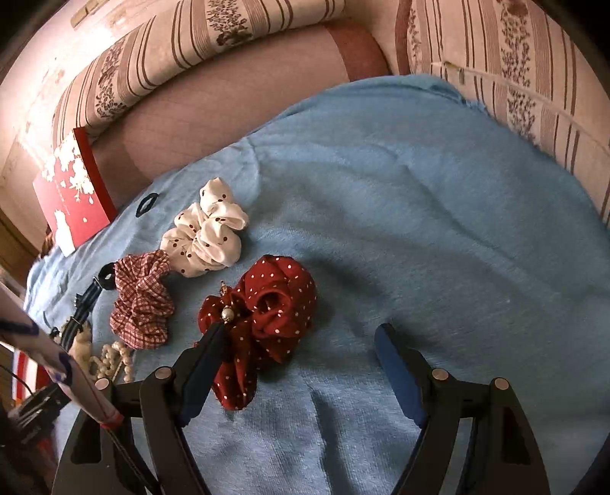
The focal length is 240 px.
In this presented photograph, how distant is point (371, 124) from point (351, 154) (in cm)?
7.6

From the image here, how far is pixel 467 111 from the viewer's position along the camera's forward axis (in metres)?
0.223

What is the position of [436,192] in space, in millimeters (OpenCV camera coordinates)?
(108, -56, 159)

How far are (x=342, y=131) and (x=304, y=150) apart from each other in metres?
0.057

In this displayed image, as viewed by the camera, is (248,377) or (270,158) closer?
(248,377)

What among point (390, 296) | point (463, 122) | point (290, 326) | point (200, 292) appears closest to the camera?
point (290, 326)

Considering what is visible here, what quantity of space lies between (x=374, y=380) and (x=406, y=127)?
0.264 metres

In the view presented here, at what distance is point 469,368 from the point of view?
90 mm

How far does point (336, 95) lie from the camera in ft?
1.082

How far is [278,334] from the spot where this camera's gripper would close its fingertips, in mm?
26

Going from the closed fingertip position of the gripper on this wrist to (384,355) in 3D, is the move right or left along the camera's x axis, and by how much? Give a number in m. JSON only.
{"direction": "right", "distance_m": 0.038}

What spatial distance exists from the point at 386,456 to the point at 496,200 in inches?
7.71

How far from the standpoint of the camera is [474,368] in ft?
0.293

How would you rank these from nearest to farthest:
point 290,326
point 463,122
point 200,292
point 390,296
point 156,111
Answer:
point 290,326 → point 390,296 → point 200,292 → point 463,122 → point 156,111

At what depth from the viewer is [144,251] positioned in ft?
0.781

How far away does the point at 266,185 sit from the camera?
223 millimetres

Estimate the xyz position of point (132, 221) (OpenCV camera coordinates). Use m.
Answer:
(-0.270, -0.067, 0.301)

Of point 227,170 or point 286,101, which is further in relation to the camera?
point 286,101

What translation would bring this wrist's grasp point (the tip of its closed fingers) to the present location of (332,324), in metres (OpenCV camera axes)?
(0.017, -0.001, 0.002)

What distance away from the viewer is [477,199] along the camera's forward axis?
143 mm

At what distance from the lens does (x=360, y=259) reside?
0.483ft

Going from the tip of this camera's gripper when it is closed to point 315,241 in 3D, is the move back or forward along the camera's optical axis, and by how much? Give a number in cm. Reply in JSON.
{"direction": "forward", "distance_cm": 3.4}

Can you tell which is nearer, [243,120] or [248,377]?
[248,377]

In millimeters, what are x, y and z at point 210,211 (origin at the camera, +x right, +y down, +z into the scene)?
(-72, -41, 173)

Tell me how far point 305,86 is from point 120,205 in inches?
18.73

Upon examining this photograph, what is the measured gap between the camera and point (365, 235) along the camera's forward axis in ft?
0.512

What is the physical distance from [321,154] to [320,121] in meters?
0.102
